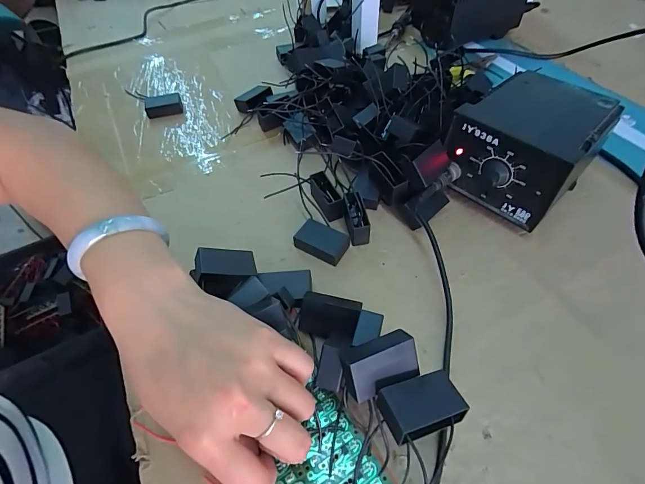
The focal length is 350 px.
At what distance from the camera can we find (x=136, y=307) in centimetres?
20.8

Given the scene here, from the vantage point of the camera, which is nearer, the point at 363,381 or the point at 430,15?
the point at 363,381

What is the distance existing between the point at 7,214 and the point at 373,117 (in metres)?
1.617

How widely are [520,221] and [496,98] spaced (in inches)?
4.79

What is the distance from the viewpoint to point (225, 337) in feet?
0.652

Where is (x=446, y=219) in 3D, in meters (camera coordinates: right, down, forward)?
(0.129, -0.023, 0.369)

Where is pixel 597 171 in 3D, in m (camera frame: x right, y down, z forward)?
(0.309, -0.079, 0.397)

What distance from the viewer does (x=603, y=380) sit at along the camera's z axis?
26.9 cm

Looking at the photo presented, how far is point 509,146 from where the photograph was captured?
1.022ft

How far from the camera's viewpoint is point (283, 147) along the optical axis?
451 millimetres

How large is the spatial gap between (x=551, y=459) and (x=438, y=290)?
140 millimetres

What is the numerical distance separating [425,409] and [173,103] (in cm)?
48.8

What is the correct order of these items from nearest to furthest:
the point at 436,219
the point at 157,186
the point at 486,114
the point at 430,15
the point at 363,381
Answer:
the point at 363,381, the point at 486,114, the point at 436,219, the point at 157,186, the point at 430,15

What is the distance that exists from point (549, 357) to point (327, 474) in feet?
0.643

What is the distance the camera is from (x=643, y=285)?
30.2 centimetres

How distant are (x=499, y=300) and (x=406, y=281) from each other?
0.270ft

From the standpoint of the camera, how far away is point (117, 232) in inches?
9.12

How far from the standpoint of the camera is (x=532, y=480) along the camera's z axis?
9.22 inches

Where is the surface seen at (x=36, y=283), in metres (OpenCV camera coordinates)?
(-0.623, 0.090, 0.771)

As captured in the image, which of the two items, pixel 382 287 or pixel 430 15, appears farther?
pixel 430 15

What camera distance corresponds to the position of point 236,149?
1.498 ft

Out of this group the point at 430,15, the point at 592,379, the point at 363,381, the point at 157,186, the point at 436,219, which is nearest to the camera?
the point at 363,381

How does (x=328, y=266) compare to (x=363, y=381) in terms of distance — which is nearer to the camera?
(x=363, y=381)
